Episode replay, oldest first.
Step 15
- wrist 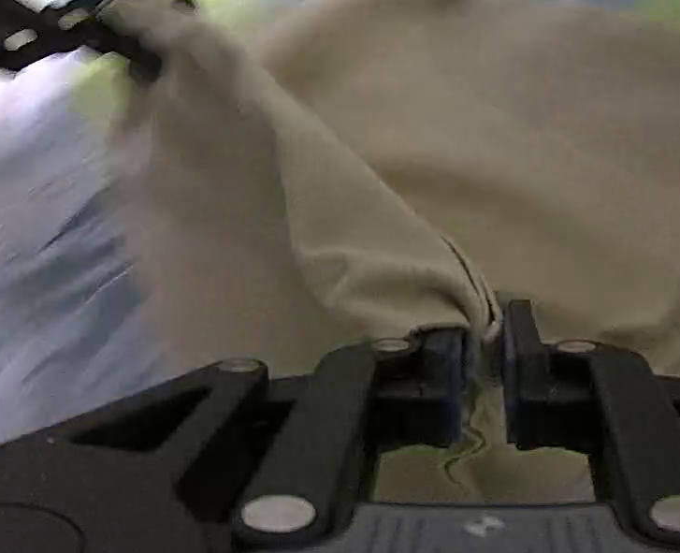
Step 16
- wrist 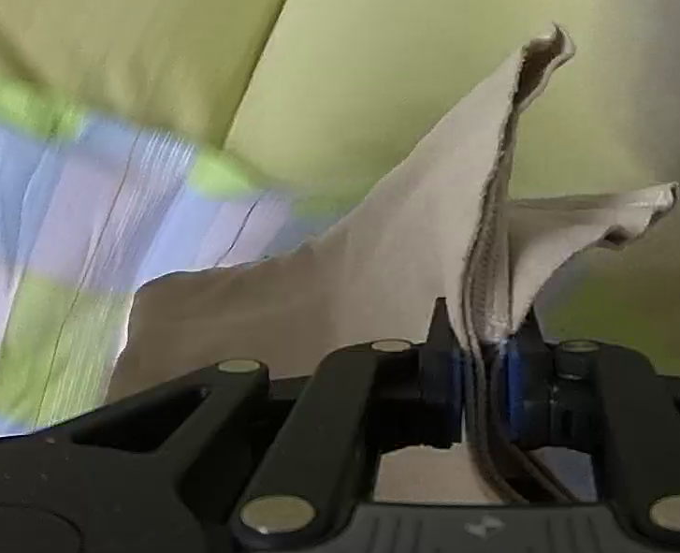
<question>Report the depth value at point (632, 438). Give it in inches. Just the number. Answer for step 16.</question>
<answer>2.8</answer>
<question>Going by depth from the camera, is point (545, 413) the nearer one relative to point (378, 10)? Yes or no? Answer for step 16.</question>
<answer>yes</answer>
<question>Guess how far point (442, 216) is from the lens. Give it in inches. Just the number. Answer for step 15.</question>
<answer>9.8</answer>
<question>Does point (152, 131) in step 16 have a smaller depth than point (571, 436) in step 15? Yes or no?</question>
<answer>no</answer>
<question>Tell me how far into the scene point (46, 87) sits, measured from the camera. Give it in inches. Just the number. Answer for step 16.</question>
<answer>31.9</answer>
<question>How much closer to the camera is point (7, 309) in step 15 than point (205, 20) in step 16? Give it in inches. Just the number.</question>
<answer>21.9</answer>
